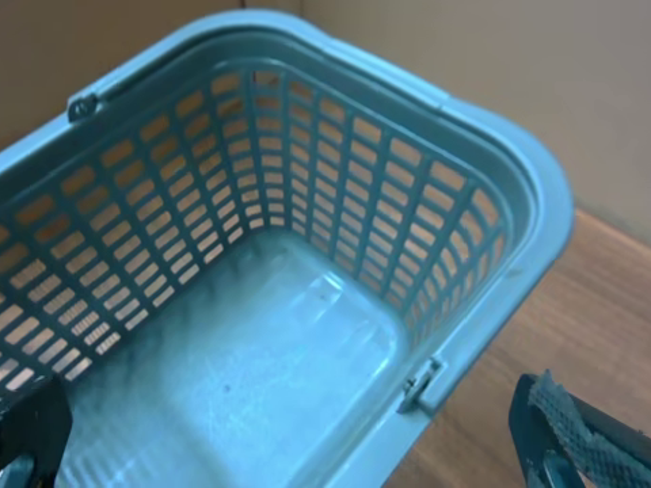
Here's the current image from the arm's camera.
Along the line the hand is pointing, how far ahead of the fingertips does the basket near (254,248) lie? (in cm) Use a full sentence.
Along the gripper's pointing direction, the basket near (254,248) lies ahead of the fingertips by 39.8 cm.
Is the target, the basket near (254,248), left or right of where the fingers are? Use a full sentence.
The side of the gripper that the basket near (254,248) is on is the left.
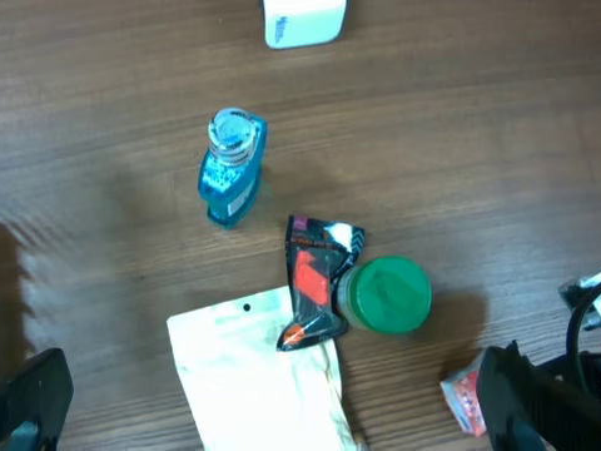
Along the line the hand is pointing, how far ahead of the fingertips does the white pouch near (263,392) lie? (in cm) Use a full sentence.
Along the gripper's pointing direction, the white pouch near (263,392) lies ahead of the fingertips by 19.5 cm.
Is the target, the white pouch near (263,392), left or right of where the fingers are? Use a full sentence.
The side of the gripper that the white pouch near (263,392) is on is the left.
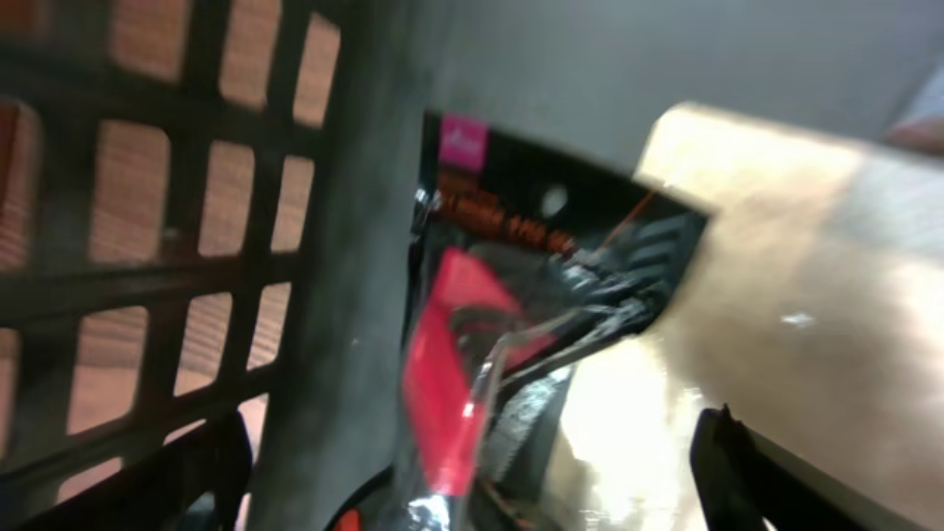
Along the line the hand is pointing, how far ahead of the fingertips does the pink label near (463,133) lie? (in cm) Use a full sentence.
Along the gripper's pointing direction, the pink label near (463,133) lies ahead of the fingertips by 6.3 cm.
